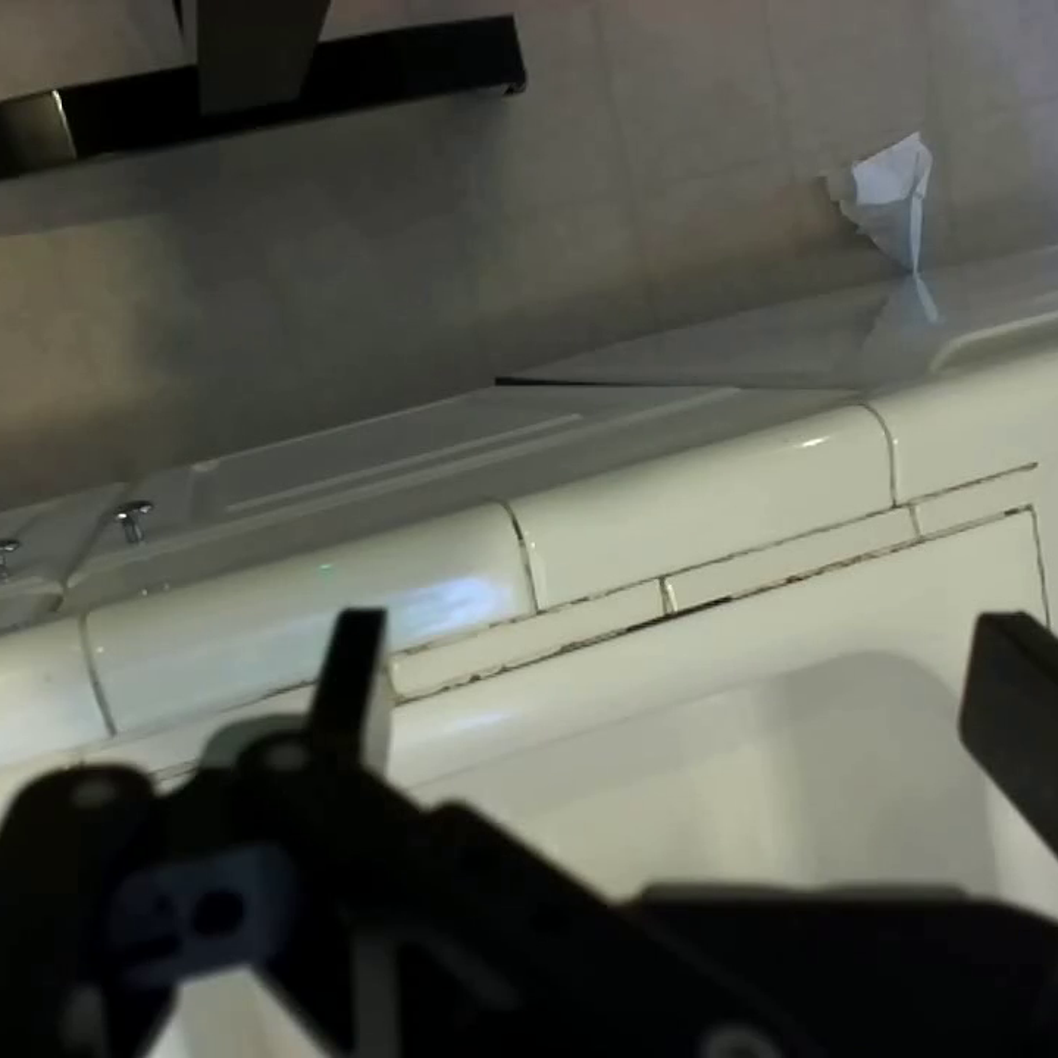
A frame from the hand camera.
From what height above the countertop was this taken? approximately 38.6 cm
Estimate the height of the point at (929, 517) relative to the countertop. approximately 0.0 cm
